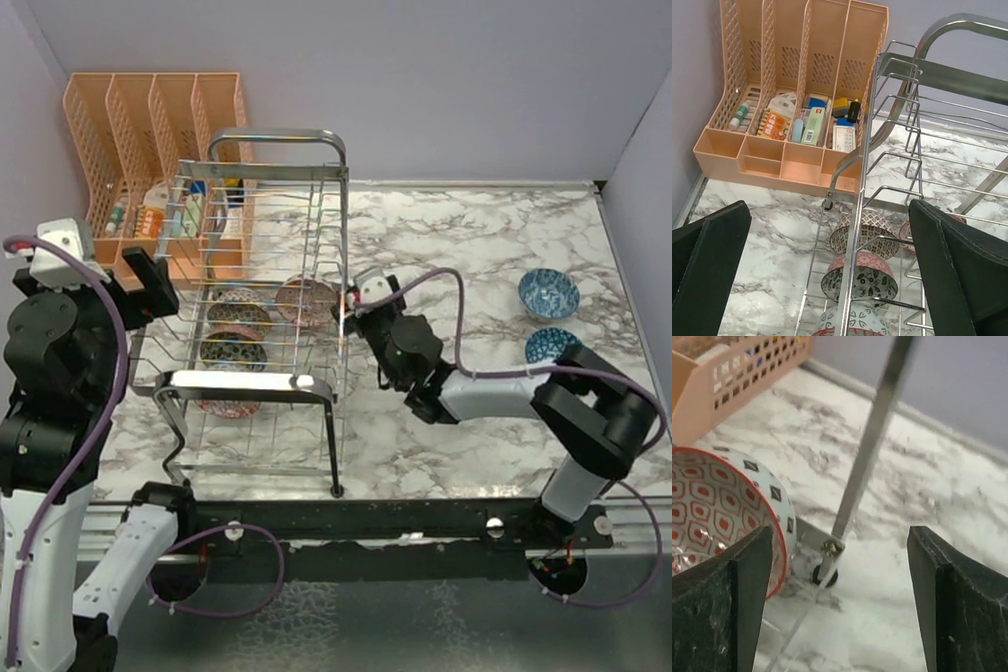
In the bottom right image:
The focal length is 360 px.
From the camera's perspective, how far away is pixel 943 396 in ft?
1.75

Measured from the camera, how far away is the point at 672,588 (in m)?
0.09

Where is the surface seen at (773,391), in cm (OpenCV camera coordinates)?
(-9.5, -15.9, 49.9)

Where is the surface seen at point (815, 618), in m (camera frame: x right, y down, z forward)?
(-0.021, 0.098, 0.309)

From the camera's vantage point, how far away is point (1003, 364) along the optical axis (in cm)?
46.8

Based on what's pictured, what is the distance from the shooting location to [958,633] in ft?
0.27

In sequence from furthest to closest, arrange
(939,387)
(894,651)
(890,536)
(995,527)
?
(939,387)
(995,527)
(890,536)
(894,651)

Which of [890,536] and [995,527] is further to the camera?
[995,527]

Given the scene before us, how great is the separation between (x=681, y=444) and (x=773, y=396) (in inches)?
6.34

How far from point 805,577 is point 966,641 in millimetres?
264

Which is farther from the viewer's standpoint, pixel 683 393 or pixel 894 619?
pixel 683 393

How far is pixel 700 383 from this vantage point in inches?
14.22

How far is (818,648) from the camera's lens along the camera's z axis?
29.4cm

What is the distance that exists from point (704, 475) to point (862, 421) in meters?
0.31

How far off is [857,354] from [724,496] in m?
0.39

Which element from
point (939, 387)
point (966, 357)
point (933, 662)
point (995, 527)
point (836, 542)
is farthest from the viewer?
point (939, 387)

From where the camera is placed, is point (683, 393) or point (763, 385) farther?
point (763, 385)

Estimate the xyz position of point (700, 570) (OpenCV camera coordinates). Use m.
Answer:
(-0.038, 0.018, 0.099)

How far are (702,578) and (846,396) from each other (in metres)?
0.48

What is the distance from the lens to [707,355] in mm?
447

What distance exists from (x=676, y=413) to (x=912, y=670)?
322mm

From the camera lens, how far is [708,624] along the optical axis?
3.29 inches

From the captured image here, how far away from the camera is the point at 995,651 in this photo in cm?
6.2
